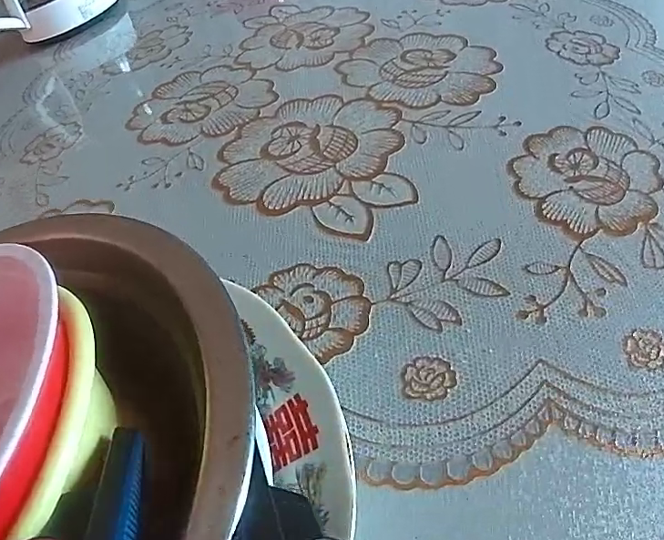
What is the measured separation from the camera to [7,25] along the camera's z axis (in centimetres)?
51.7

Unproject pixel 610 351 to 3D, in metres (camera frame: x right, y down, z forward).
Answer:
(0.114, 0.030, 0.203)

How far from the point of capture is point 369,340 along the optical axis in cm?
22.6

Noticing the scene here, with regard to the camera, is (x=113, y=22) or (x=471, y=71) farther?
(x=113, y=22)

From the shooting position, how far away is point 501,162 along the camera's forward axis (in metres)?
0.285

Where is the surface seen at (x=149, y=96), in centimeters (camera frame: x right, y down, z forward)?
(-13.6, -13.8, 40.7)

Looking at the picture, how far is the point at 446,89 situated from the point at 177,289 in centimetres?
27.0

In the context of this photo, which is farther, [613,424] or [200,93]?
[200,93]

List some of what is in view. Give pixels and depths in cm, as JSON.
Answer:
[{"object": "table cover", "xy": [556, 297], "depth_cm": 22.5}]

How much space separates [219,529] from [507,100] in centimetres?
30.6

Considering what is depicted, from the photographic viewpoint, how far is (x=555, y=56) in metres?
0.351

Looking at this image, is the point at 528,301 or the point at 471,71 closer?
the point at 528,301

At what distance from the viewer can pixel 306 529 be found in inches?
3.39

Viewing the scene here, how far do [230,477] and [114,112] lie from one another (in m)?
0.381

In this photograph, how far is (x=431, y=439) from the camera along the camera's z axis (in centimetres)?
19.3

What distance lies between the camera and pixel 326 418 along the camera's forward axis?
16.1 cm

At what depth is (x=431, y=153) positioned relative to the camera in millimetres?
299

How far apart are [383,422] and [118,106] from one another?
1.100 ft
